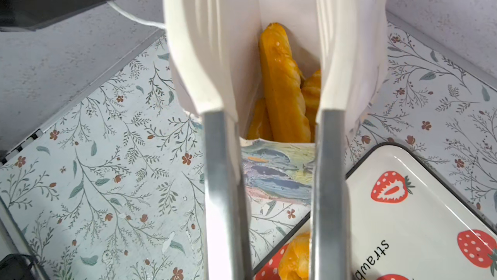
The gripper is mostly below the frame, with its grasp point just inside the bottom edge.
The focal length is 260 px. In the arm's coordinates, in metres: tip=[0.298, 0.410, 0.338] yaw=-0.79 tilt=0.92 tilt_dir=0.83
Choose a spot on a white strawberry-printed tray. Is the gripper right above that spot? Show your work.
White strawberry-printed tray: pixel (453, 277)
Spot straight below the gripper: (293, 262)
Gap right in the picture: about 0.222 m
Gap up in the picture: about -0.019 m
Picture right, in the arm's axes = (cos(yaw), sin(yaw)) = (cos(-0.79), sin(-0.79)) = (0.704, -0.710)
Picture up, in the arm's axes = (-sin(yaw), cos(yaw)) = (0.710, 0.704)
Move = gap right * picture right + gap up * picture up = 0.222 * (0.704, -0.710) + (-0.019) * (0.710, 0.704) = (0.143, -0.171) m
Goal = tip + move = (0.298, 0.410) + (0.143, -0.171) = (0.441, 0.239) m
Length of the move = sqrt(0.143^2 + (-0.171)^2) = 0.223 m
Lined up (within 0.02 m)? 0.223 >= 0.02, so no
